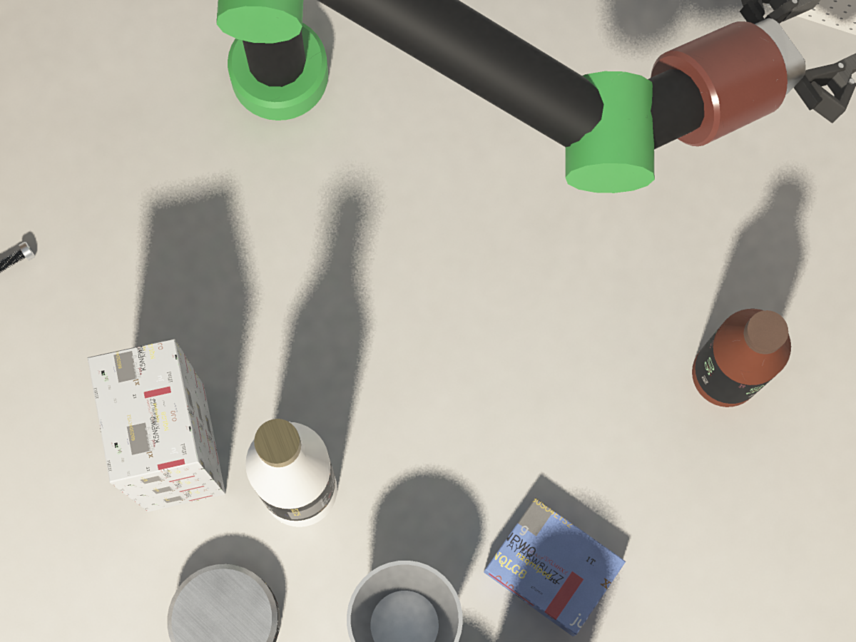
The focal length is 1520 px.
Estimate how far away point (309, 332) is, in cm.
125.7
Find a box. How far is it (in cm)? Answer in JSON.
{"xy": [554, 567], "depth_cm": 118.6}
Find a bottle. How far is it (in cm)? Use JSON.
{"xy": [292, 472], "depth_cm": 104.2}
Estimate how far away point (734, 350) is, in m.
1.136
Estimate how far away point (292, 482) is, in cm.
105.8
